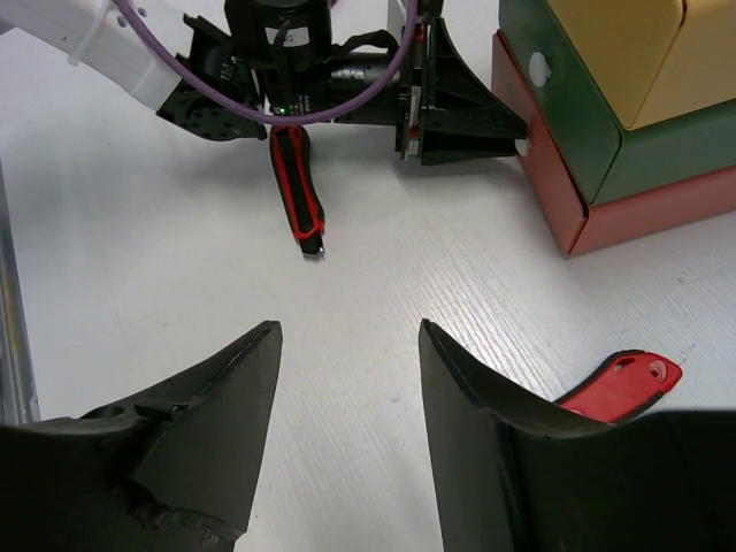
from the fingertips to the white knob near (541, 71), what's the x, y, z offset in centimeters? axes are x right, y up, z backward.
11.9, 15.4, -14.2

